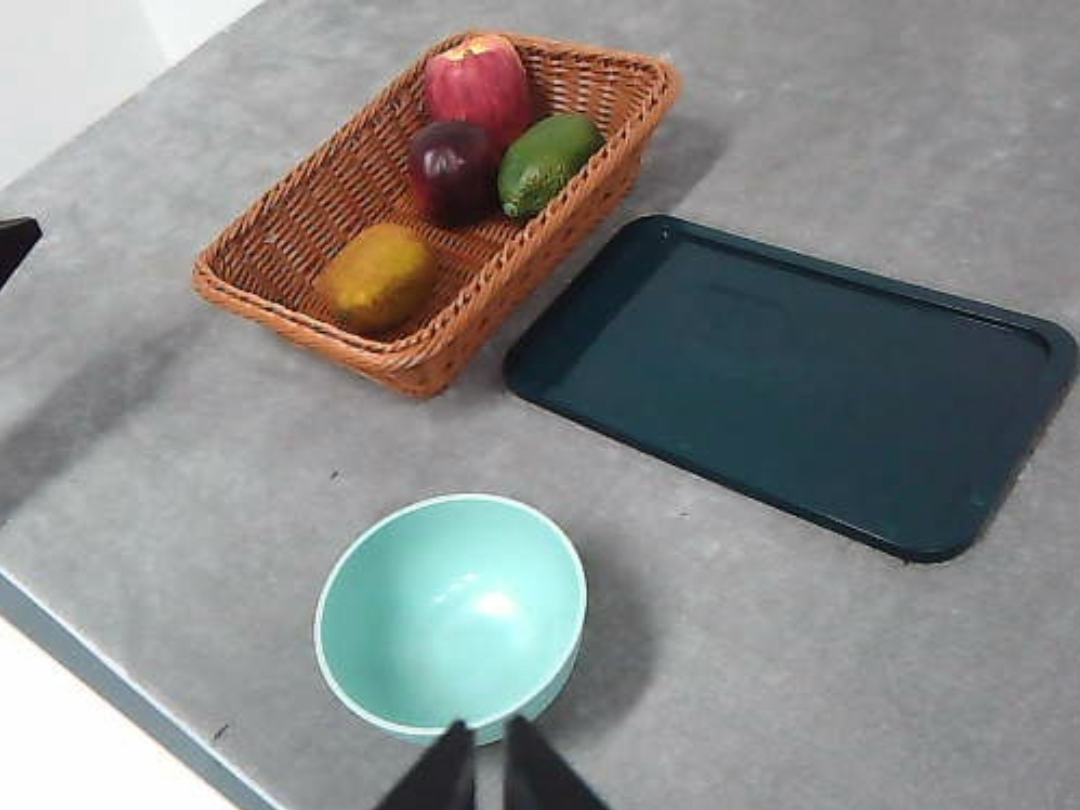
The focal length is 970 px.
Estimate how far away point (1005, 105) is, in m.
0.617
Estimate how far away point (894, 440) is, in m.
0.481
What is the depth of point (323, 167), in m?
0.634
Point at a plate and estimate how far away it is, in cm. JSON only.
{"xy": [795, 380], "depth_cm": 51.8}
